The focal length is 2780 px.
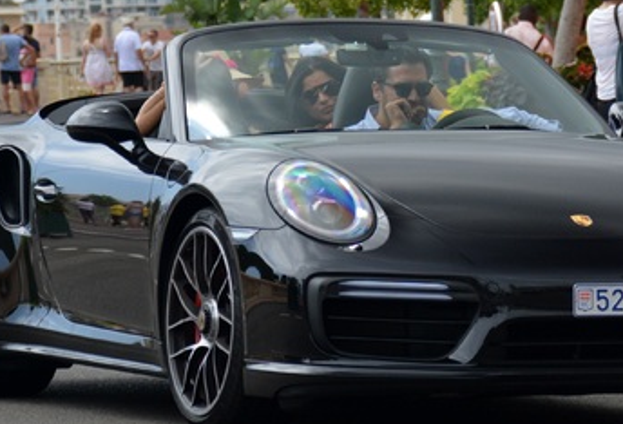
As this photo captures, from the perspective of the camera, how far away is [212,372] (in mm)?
8032

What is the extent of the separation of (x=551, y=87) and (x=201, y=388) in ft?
5.67

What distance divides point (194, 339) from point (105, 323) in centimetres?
77

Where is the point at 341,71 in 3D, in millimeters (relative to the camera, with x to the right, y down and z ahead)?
(95, -447, 8853)

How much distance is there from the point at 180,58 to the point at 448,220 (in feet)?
5.60

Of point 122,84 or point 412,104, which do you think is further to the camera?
point 122,84

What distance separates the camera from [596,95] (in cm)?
1690

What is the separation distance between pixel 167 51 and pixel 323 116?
0.67 m

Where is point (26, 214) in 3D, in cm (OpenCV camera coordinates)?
(-98, 1, 960)

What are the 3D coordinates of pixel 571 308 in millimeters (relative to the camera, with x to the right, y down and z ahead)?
(705, 263, 7515)

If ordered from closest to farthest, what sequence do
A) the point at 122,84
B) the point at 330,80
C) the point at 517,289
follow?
the point at 517,289, the point at 330,80, the point at 122,84

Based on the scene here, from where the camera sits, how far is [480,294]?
7.47 meters

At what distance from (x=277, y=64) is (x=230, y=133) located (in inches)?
15.9

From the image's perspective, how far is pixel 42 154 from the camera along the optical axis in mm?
9531

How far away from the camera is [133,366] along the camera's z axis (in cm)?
871

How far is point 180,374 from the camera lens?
8.29 m

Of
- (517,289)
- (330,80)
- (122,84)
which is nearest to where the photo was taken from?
(517,289)

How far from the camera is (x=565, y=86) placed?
9.13 metres

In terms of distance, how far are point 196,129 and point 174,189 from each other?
1.38 ft

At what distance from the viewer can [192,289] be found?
8206 mm

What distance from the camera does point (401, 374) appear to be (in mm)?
7552

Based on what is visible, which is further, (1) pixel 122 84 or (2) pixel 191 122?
(1) pixel 122 84

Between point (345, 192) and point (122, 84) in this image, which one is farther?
point (122, 84)
